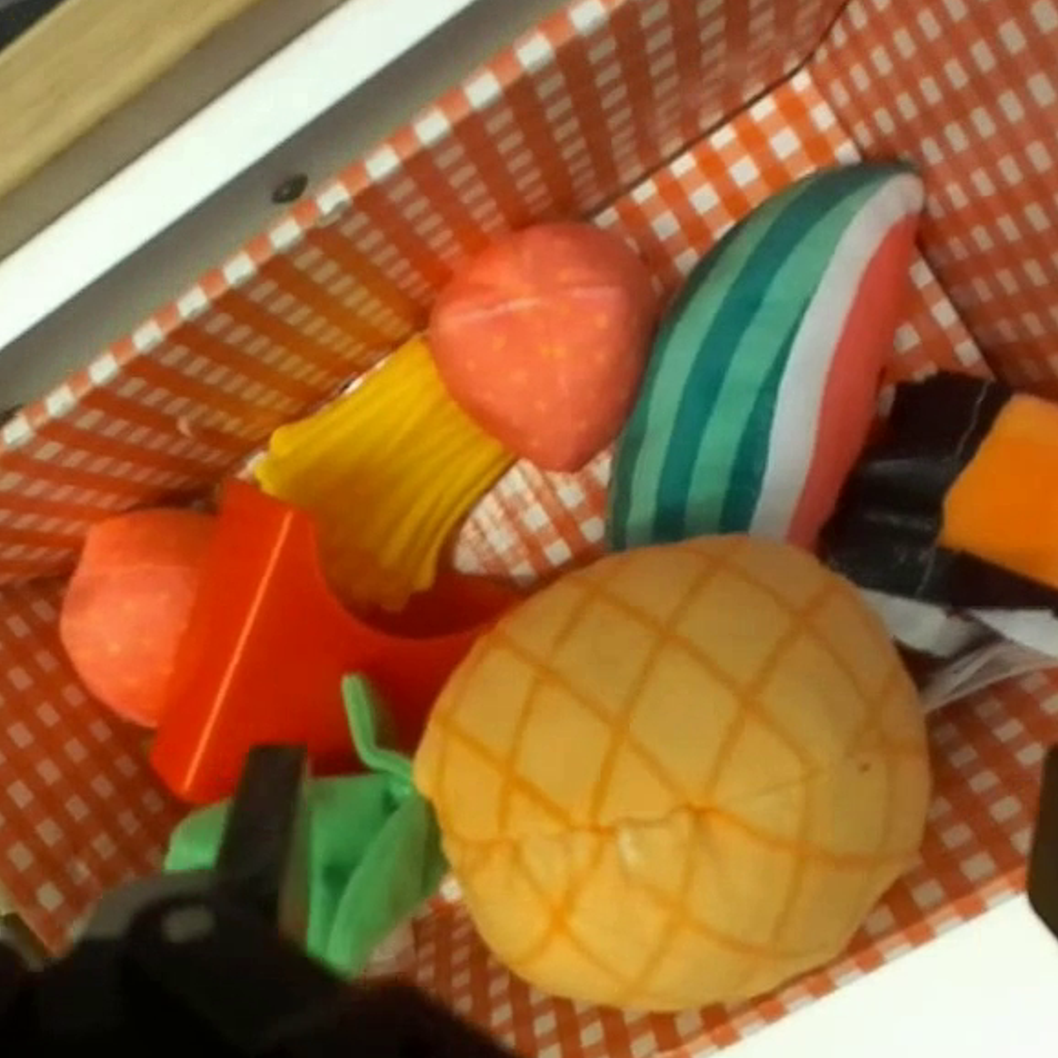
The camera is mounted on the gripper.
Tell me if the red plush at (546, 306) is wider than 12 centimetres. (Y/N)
N
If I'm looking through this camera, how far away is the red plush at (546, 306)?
~27.8 centimetres
